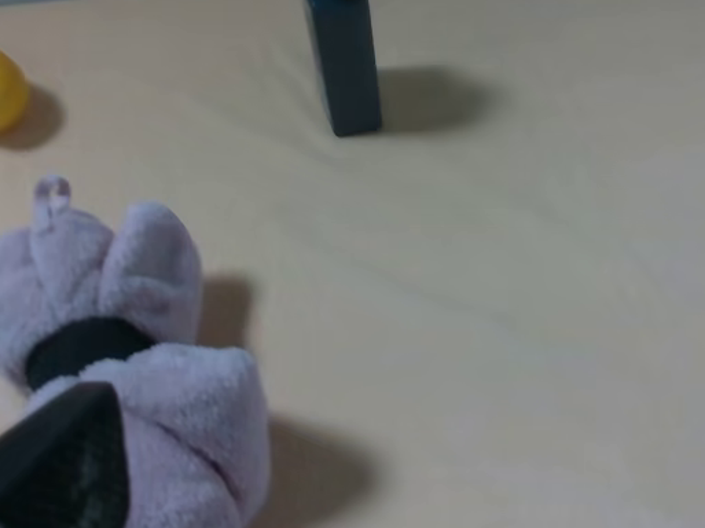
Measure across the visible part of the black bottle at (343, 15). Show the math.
Actual span: about 3.4 cm
Opposite edges: (309, 22), (368, 10)
Apparent span = sqrt((368 - 309)^2 + (22 - 10)^2) = 60 px
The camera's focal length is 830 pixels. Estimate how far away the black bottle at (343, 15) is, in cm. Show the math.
Depth = focal length * actual span / apparent span = 830 * 3.4 / 60 = 47.0 cm
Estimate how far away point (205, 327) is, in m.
0.443
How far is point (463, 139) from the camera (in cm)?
52.8
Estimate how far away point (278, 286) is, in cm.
45.9
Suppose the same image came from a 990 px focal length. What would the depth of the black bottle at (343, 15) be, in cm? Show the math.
Depth = focal length * actual span / apparent span = 990 * 3.4 / 60 = 56.1 cm
